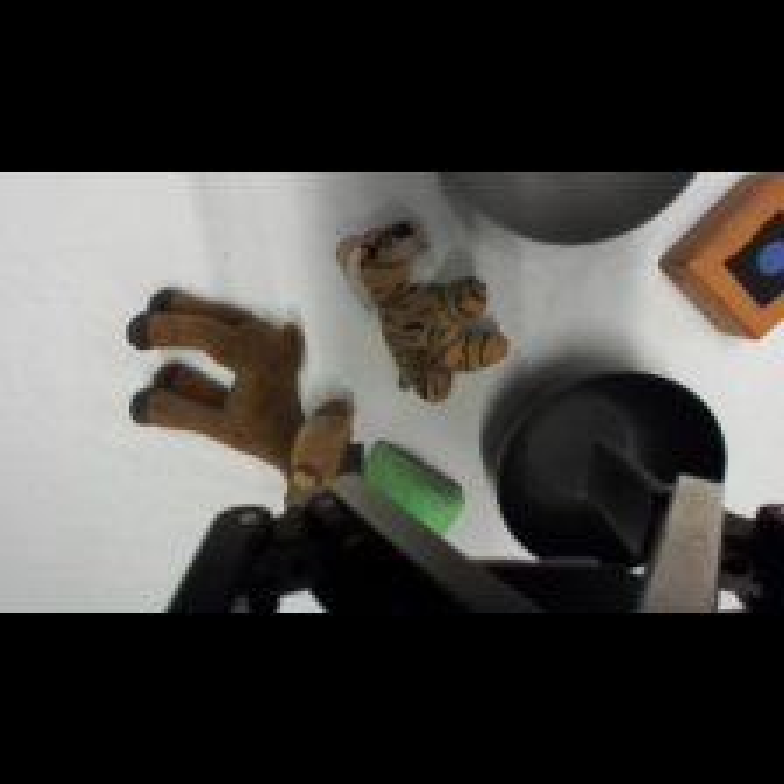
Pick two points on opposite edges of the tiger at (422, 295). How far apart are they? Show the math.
True size ≈ 12.7 cm
Edge pixels: (387, 226), (461, 373)
Size in pixels = √((461 - 387)² + (373 - 226)²) = 165 px
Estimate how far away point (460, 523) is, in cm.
41.9
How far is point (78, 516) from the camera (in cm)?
41.6
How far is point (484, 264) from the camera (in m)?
0.348
